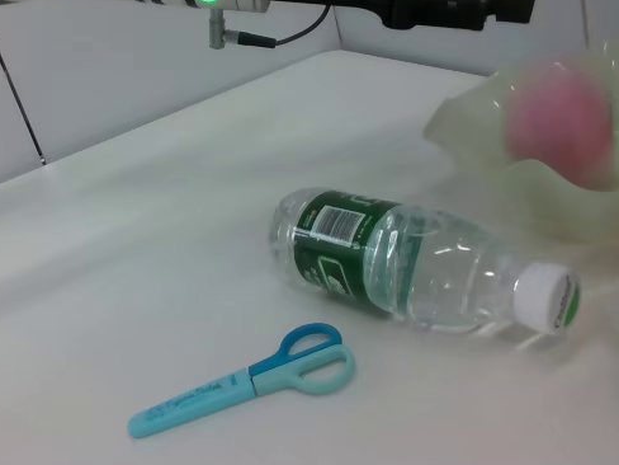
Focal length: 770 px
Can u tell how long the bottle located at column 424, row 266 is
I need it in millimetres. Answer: Approx. 179 mm.
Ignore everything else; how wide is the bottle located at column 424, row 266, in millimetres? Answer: Approx. 62 mm.
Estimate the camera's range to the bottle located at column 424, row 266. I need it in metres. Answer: Approx. 0.395 m.
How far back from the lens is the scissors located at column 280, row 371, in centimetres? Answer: Approx. 40.7 cm.
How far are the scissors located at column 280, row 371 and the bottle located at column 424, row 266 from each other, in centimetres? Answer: Approx. 9.3 cm.
